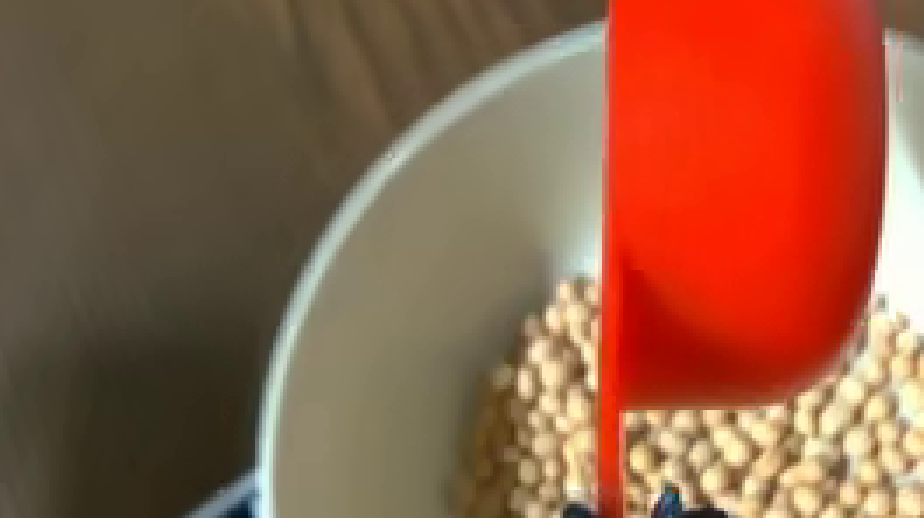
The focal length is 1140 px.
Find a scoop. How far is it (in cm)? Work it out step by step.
Position in the image: (729, 138)
Opposite edges: (603, 228), (880, 238)
Apparent span = sqrt((880 - 603)^2 + (238 - 228)^2) = 277 px
Real span ≈ 2.8 cm
Distance from the camera = focal length * real span / apparent span = 1140 * 2.8 / 277 = 11.5 cm
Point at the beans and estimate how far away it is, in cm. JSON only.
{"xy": [845, 477], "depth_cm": 24.9}
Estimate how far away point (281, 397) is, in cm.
21.2
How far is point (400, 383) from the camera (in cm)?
24.4
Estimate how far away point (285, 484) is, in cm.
20.9
